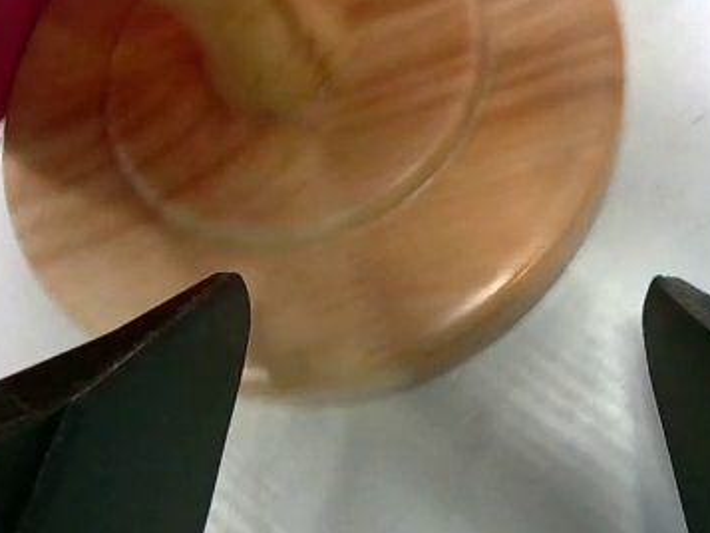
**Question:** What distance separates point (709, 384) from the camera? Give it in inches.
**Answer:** About 4.2 inches.

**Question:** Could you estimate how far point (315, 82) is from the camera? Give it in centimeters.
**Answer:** The camera is 17.1 centimeters from point (315, 82).

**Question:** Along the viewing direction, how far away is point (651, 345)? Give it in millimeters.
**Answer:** Roughly 138 millimeters from the viewpoint.

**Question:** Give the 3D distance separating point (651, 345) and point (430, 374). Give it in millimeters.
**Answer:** roughly 53 millimeters

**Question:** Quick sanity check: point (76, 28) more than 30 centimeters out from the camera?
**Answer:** nope

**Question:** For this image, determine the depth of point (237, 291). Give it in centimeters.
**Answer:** Maybe 14.9 centimeters.

